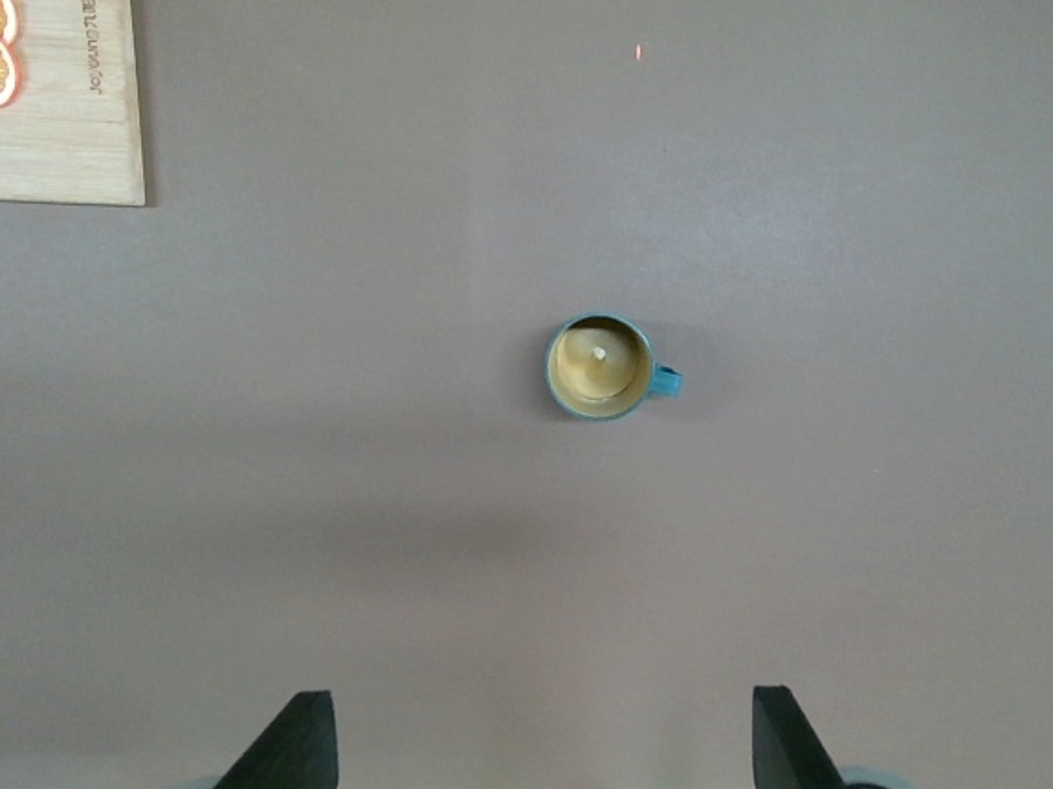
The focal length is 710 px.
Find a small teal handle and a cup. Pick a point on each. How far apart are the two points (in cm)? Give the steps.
Small teal handle: at (666, 380), depth ≈ 62.0 cm
Cup: at (600, 362), depth ≈ 62.7 cm
Offset across the image ≈ 6.0 cm
Depth offset = 62.7 - 62.0 = 0.7 cm
Total distance = sqrt(offset across the image^2 + depth offset^2) = sqrt(6.0^2 + 0.7^2) = 6.0 cm
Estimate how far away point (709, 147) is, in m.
0.60
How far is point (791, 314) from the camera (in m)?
0.62
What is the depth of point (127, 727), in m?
0.70
